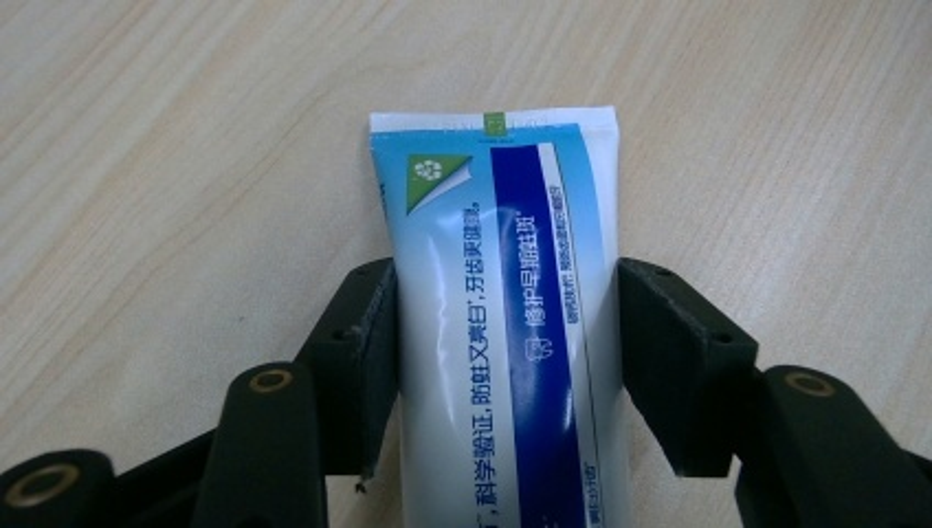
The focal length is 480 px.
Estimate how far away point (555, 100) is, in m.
0.123
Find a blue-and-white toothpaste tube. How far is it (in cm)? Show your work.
Position in the image: (500, 181)
Edge pixels: (401, 322), (616, 317)
Apparent span = √((616 - 401)² + (322 - 317)²) = 215 px
Real span ≈ 4.0 cm
Distance from the camera = focal length · real span / apparent span = 480 · 4.0 / 215 = 8.9 cm
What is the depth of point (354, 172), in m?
0.119
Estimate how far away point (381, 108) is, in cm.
12.2
